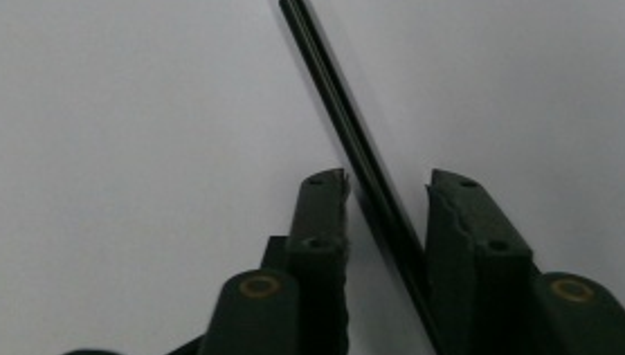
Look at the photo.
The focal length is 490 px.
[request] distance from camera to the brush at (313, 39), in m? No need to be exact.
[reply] 0.12m.
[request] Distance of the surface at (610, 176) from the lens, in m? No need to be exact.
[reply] 0.11m.
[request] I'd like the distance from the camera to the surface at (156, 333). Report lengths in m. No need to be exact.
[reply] 0.11m.
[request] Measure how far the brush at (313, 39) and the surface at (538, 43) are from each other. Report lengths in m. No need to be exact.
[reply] 0.05m.
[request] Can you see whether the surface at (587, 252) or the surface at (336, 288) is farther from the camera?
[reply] The surface at (587, 252).
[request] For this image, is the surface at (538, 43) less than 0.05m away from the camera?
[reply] No.
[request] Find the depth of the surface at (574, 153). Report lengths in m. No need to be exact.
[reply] 0.11m.
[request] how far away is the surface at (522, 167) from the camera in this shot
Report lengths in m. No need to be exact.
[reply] 0.11m.
